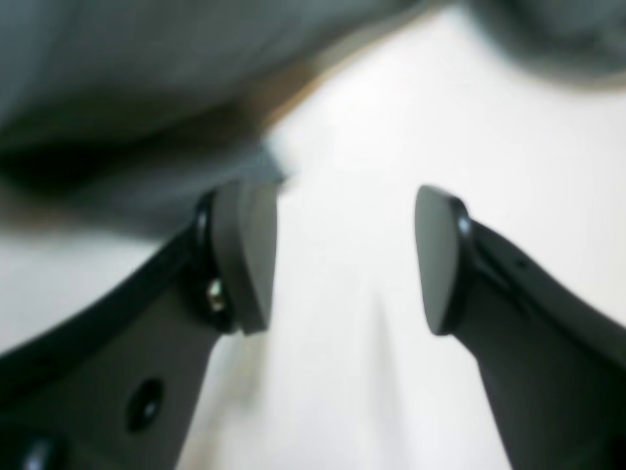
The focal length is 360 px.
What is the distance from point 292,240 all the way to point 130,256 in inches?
2.47

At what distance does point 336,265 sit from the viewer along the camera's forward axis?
6.09 inches

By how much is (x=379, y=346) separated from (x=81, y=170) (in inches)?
5.48

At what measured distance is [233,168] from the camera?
0.148m

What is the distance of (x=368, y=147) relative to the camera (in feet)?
0.509

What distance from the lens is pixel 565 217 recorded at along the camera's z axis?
6.61 inches

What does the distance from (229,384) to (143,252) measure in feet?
0.207

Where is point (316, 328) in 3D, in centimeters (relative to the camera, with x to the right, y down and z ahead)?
(0.2, 4.0, 15.4)

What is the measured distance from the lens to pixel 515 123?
6.40 inches

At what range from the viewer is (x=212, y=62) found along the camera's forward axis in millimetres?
134

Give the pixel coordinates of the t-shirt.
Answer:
(89, 65)

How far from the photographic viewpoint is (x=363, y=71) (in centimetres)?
15.2

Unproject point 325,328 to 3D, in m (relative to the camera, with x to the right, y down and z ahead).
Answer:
(0.006, 0.040, 0.155)

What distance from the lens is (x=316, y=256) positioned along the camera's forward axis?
153 millimetres

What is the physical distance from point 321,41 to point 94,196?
4.20 inches
